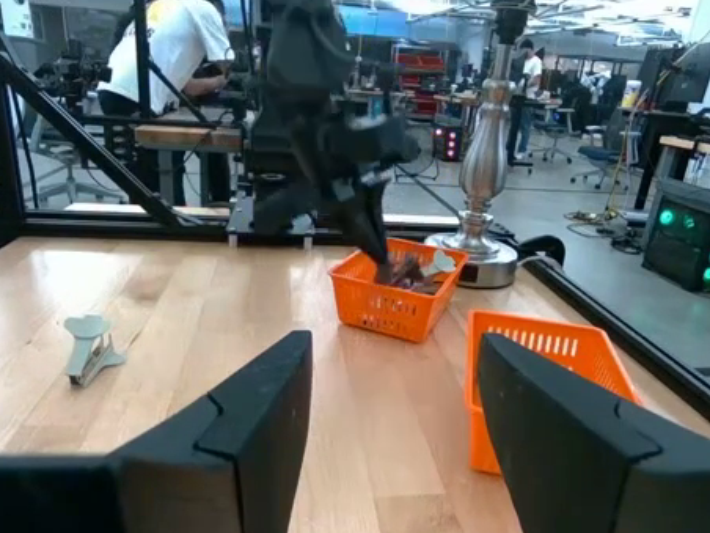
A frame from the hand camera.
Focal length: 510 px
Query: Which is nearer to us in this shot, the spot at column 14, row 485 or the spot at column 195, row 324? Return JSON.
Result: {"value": "spot at column 14, row 485"}
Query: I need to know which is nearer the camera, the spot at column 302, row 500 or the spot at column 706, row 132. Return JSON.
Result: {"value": "spot at column 302, row 500"}
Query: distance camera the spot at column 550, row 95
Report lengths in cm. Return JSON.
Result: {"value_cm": 430.2}
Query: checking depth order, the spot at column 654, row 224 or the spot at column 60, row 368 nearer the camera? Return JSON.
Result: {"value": "spot at column 60, row 368"}
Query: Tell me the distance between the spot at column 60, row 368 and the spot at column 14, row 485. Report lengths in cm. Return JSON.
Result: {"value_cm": 44.2}
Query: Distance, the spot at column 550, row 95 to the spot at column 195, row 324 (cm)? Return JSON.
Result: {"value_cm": 446.2}
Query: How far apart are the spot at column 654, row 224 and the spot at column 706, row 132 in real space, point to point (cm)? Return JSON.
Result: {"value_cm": 66.3}
